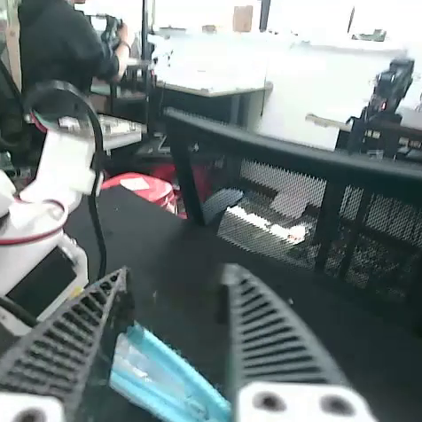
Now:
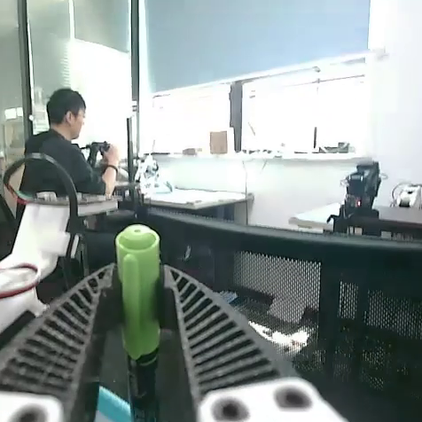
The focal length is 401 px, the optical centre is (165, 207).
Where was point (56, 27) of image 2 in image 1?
out of view
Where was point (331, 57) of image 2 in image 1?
out of view
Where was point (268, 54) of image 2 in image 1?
out of view
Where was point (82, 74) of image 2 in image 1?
out of view
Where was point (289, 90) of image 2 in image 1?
out of view
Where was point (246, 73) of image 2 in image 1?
out of view
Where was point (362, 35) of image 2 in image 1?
out of view
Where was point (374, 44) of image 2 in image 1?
out of view
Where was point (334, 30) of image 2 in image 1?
out of view
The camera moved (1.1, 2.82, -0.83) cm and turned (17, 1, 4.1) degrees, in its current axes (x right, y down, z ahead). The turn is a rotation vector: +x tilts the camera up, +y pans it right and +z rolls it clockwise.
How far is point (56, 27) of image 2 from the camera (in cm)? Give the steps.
In image 1: out of view, so can't triangulate
Depth by eye: about 296.5 cm
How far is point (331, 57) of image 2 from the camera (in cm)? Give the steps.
In image 1: out of view, so can't triangulate
Depth by eye: about 234.8 cm
